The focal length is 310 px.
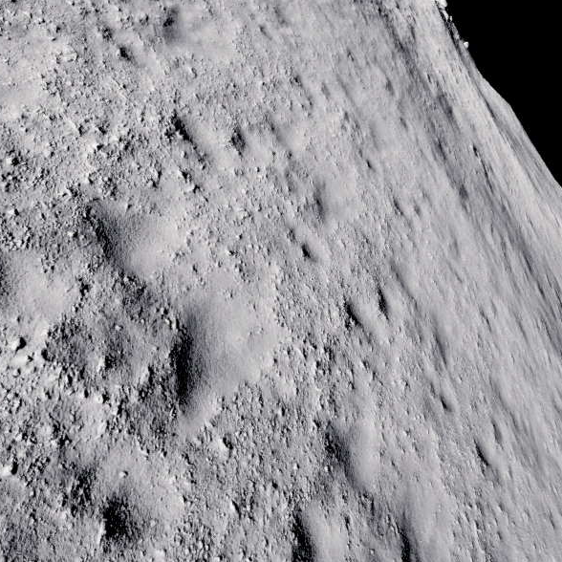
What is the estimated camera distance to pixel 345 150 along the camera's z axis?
7515mm

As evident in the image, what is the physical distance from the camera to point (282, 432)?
3.82 metres

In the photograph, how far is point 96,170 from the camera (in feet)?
11.9

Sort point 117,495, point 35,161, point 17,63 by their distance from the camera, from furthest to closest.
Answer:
point 17,63 > point 35,161 > point 117,495

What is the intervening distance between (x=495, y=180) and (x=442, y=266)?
1205 centimetres

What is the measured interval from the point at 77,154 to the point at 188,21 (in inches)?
163

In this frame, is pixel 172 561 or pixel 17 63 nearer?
pixel 172 561

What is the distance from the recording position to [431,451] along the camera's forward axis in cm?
536

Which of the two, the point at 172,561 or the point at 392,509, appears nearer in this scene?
the point at 172,561

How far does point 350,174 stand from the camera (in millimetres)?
7252

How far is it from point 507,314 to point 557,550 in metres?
5.97

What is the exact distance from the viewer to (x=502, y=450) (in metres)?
6.82

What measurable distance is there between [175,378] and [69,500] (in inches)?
47.8

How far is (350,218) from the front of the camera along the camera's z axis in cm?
661

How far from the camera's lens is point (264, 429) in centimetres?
368

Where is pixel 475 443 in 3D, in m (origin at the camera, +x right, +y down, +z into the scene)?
(3.93, 3.26, 6.30)

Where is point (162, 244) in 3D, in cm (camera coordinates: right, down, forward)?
(-148, -46, 378)

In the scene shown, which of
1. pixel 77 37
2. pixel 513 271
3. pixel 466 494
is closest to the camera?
pixel 77 37

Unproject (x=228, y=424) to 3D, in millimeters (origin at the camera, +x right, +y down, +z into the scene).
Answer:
(-581, 1600, 3450)

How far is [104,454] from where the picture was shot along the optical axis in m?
2.69

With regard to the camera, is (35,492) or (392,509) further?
(392,509)

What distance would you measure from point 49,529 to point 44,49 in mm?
5187

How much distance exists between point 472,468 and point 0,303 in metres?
7.66
